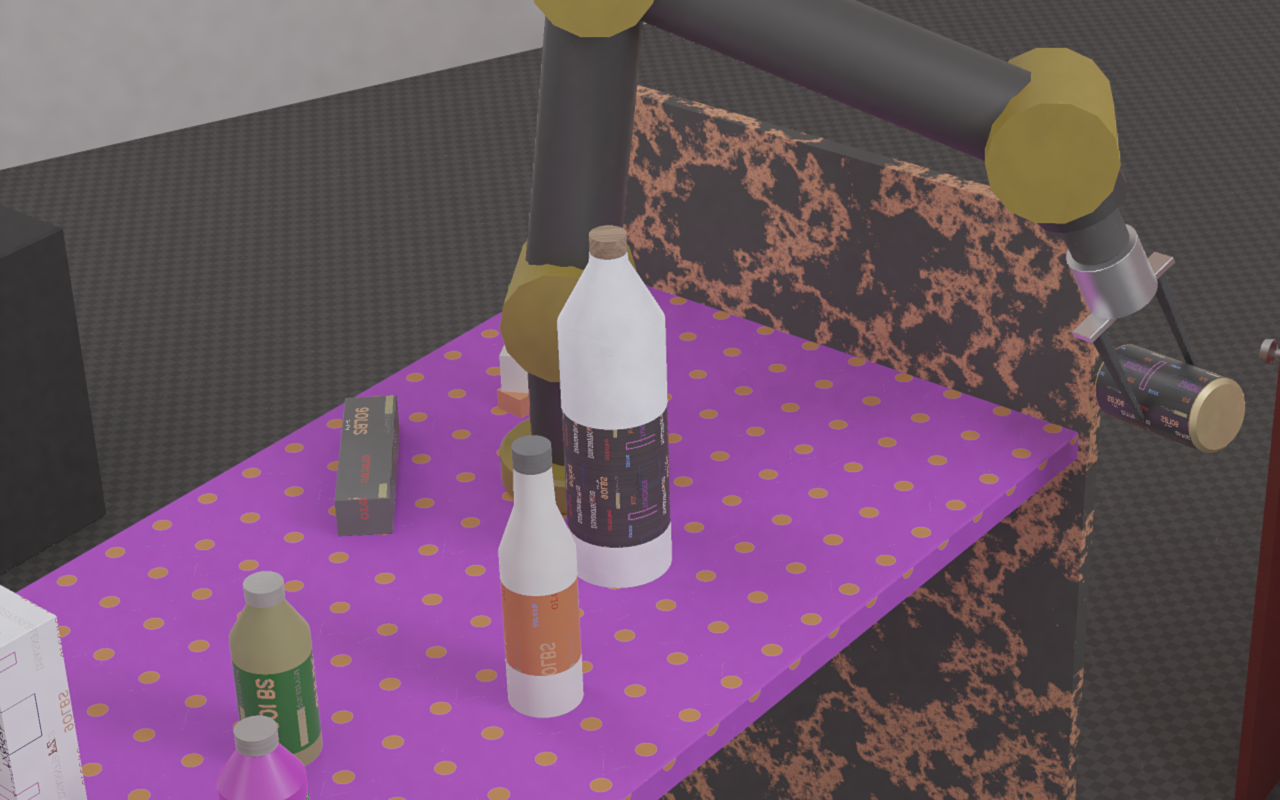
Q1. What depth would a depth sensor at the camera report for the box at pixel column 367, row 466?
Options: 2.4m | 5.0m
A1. 2.4m

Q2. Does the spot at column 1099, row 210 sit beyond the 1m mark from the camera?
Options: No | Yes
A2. Yes

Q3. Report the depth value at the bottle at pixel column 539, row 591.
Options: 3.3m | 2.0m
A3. 2.0m

